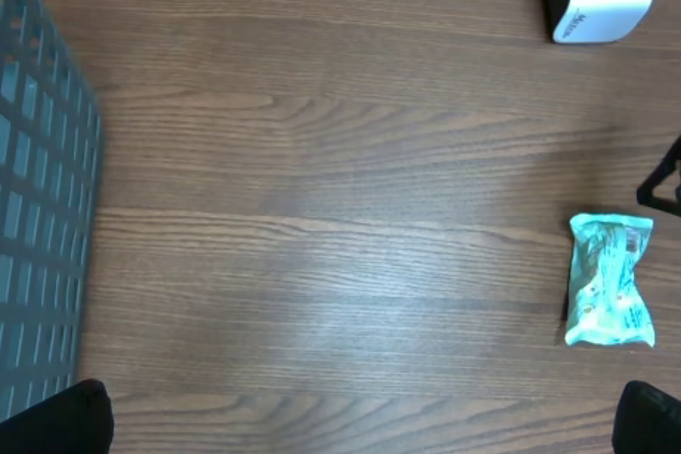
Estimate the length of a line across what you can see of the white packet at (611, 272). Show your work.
Physical span ~ 12.4 cm
Endpoints: (610, 344), (612, 214)
Apparent span = sqrt((612 - 610)**2 + (344 - 214)**2) = 130 px
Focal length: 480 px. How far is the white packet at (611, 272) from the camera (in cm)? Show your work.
Distance = focal length * physical span / apparent span = 480 * 12.4 / 130 = 45.8 cm
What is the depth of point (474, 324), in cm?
45.0
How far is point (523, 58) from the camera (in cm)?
51.5
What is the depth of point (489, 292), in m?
0.458
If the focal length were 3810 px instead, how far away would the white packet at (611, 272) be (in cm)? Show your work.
Distance = focal length * physical span / apparent span = 3810 * 12.4 / 130 = 363.4 cm
